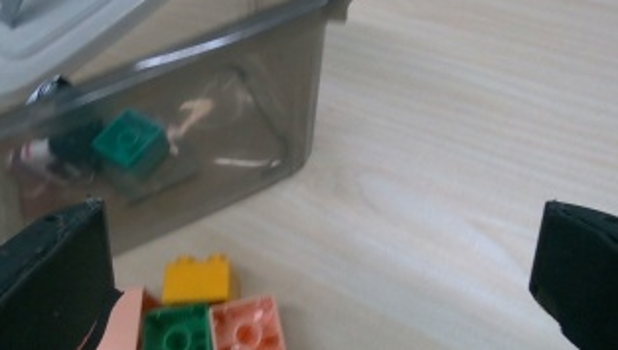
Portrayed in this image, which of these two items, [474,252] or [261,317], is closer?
[261,317]

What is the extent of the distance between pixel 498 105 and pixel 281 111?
6.37 inches

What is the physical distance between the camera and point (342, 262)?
0.23 meters

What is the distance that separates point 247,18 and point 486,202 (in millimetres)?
175

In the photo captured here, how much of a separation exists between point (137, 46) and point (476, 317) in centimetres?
30.4

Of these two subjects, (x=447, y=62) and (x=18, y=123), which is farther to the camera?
(x=447, y=62)

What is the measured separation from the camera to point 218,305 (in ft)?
0.65

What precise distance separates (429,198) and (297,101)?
10.3cm

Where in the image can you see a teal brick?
[131,141]

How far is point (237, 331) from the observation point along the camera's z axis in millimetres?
194

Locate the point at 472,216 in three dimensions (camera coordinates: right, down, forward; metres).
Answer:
(0.091, 0.023, 0.246)

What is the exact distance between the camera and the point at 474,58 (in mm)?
312

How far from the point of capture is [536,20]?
33.1 centimetres

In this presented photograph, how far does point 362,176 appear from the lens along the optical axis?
10.32 inches

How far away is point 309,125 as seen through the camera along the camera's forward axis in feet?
0.74

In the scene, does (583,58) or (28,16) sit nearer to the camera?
(583,58)

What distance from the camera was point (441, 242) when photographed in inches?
9.36

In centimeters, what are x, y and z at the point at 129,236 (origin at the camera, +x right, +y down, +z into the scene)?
(-9.7, 3.3, 22.5)
